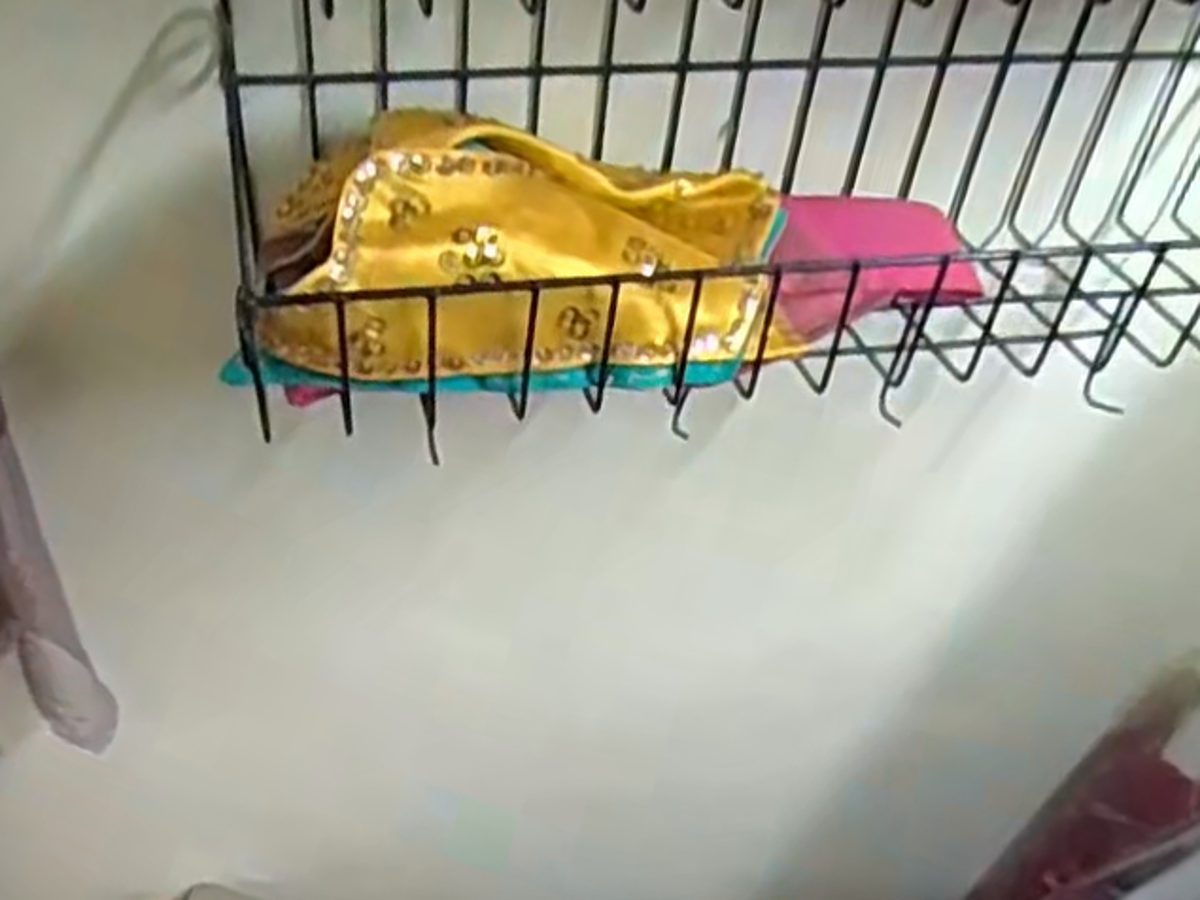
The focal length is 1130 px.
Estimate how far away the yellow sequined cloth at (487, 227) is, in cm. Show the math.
Edges: (267, 230), (768, 292)
True span ≈ 16.1 cm
Span in the image = √((768 − 267)² + (292 − 230)²) = 505 px
Distance from the camera = focal length × true span ÷ span in the image = 1130 × 16.1 ÷ 505 = 36.0 cm
